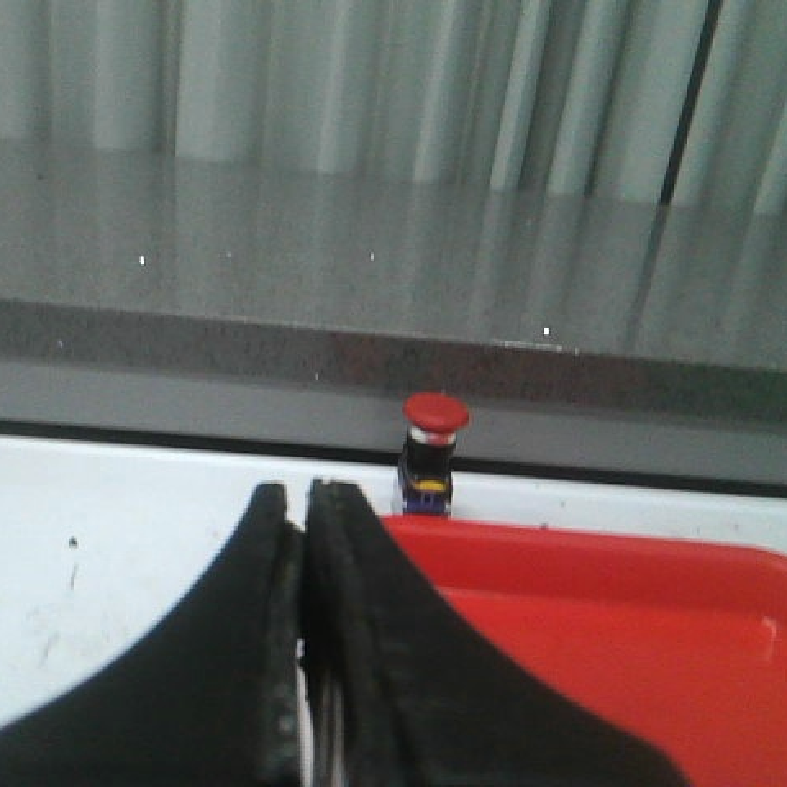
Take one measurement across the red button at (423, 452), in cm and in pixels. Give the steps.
Actual size: about 3.0 cm
Opposite edges: (401, 451), (452, 455)
Apparent size = sqrt((452 - 401)^2 + (455 - 451)^2) = 51 px
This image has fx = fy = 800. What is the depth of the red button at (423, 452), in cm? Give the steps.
Distance from the camera = focal length * actual size / apparent size = 800 * 3.0 / 51 = 47.1 cm
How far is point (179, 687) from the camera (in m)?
0.068
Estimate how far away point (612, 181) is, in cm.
118.4
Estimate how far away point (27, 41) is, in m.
1.078
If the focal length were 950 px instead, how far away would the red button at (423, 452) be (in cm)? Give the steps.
Distance from the camera = focal length * actual size / apparent size = 950 * 3.0 / 51 = 55.9 cm
